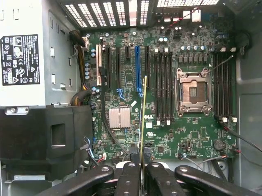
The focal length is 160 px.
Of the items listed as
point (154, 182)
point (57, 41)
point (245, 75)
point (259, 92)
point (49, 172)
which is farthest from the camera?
point (245, 75)

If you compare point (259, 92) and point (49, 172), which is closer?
point (49, 172)

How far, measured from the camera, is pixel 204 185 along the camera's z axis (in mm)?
87

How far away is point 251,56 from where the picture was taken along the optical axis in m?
0.302

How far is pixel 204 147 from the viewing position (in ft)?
1.132

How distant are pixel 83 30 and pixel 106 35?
51 millimetres

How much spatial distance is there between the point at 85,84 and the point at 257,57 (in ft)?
1.066

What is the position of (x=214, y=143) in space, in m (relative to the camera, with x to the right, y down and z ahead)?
(0.177, 0.093, 0.339)

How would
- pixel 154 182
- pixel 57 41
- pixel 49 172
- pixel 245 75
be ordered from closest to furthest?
pixel 154 182
pixel 49 172
pixel 57 41
pixel 245 75

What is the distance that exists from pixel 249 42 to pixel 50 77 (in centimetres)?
35.3

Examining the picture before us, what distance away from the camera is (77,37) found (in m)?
0.282

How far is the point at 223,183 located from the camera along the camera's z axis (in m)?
0.085

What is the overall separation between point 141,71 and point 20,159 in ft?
0.851

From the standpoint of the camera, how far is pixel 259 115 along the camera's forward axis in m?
0.283

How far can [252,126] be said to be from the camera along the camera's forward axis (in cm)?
30.1

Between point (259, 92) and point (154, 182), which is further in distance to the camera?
point (259, 92)

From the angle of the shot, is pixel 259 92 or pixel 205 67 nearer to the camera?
pixel 259 92

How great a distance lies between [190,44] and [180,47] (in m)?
0.022

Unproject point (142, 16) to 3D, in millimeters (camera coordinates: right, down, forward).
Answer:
(22, -158, 303)

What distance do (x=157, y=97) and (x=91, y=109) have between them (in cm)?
14.3

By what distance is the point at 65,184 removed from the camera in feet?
0.270

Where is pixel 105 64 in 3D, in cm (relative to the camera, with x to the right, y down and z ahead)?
(-5.5, -7.7, 35.0)

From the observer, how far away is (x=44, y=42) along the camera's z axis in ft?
0.693
